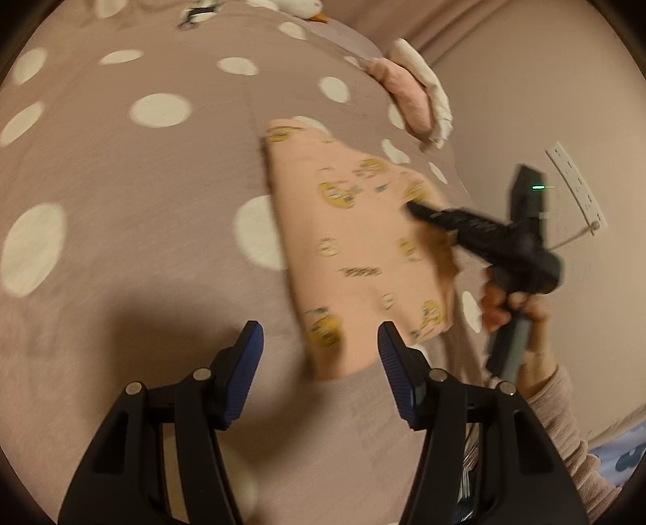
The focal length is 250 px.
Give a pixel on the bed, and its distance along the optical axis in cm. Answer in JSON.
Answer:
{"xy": [141, 202], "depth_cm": 14.4}

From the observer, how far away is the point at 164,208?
0.502 ft

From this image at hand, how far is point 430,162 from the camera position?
545mm

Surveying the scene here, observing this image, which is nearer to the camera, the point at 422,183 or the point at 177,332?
the point at 177,332

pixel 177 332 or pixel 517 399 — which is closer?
pixel 517 399

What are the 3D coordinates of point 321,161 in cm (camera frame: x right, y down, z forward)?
(-0.2, -10.5, 24.0)

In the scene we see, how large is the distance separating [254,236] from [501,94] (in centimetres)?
131.2

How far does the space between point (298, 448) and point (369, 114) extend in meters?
0.552

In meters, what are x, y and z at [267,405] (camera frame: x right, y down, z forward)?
(-0.036, 0.091, 0.138)

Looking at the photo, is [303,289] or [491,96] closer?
[303,289]

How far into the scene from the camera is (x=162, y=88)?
200 millimetres

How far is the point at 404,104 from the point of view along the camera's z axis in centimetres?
48.6

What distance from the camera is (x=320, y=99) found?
378 mm

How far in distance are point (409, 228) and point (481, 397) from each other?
21.3 centimetres

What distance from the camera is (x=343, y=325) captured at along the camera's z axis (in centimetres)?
16.9

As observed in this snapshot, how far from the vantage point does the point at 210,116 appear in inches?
8.82

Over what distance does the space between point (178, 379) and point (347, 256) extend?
150 millimetres

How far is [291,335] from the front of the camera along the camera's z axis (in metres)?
0.170
